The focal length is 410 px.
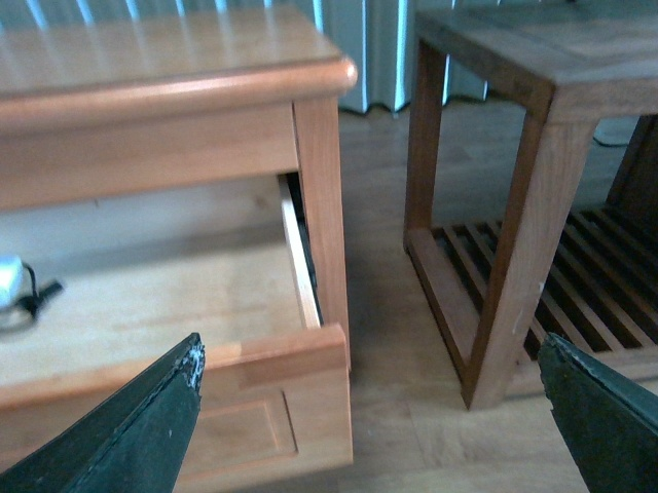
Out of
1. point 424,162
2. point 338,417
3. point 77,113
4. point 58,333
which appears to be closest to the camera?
point 338,417

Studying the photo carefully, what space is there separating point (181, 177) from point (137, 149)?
0.041 meters

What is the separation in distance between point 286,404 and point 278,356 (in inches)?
1.72

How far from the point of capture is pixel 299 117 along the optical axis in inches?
13.52

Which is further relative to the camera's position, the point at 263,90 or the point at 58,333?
the point at 58,333

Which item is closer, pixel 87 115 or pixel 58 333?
pixel 87 115

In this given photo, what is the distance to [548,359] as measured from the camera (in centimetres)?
9.6

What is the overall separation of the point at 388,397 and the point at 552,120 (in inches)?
18.10

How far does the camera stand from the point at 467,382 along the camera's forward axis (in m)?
0.600

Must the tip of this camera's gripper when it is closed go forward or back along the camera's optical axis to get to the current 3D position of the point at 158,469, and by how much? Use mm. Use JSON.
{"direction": "back", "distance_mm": 22}

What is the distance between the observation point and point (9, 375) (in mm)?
345

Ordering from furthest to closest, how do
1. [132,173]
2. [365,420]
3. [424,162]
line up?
[424,162] > [365,420] > [132,173]

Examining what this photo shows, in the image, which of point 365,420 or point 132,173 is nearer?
point 132,173

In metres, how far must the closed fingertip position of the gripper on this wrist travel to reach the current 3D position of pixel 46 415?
0.199

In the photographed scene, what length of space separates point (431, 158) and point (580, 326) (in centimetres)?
38.5

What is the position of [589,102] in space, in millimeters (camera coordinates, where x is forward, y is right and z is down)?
(331, 212, -122)

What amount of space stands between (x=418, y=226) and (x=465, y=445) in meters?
0.448

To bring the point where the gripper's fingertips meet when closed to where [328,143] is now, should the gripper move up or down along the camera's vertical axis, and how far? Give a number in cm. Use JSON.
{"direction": "up", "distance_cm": 11.9}

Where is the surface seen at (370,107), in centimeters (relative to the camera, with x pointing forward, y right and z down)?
(167.1, 16.8, -58.9)

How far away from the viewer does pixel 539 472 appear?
0.538m

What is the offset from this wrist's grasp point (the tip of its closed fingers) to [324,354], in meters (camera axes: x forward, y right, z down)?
(0.123, -0.011, 0.034)

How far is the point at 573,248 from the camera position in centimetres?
84.1

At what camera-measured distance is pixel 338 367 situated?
232 millimetres

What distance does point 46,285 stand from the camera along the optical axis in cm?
42.8

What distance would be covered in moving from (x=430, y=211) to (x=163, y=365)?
0.812 meters

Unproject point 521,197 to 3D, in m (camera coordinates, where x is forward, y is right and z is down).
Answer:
(0.391, 0.184, -0.051)

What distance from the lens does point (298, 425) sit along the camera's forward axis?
0.259 meters
